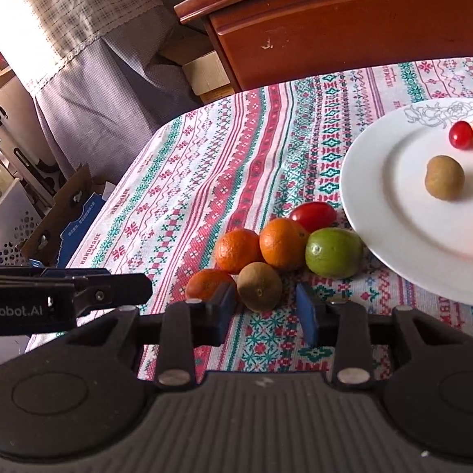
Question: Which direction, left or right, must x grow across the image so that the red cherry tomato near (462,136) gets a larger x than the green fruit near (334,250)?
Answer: right

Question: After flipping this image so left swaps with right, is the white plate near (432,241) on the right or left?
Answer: left

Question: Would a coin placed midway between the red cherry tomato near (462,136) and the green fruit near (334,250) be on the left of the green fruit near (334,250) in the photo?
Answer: no

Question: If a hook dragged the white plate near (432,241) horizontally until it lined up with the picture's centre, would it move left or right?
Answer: left

